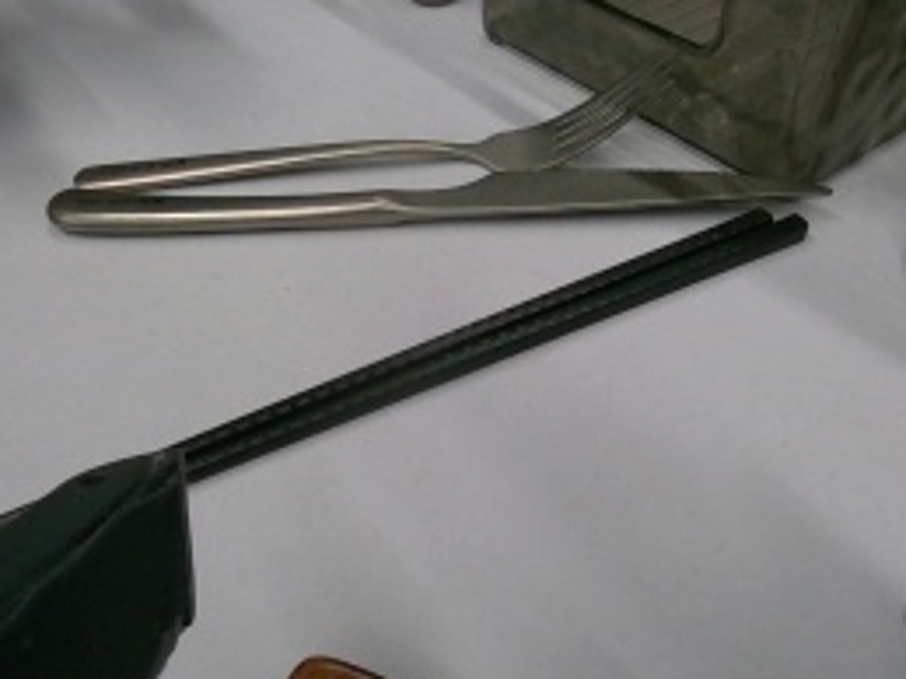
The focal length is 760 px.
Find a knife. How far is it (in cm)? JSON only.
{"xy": [568, 190], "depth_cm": 21.8}
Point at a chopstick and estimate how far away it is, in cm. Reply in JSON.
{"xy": [753, 236], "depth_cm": 20.4}
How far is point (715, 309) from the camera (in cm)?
19.3
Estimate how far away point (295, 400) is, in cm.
18.3
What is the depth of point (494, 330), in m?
0.190
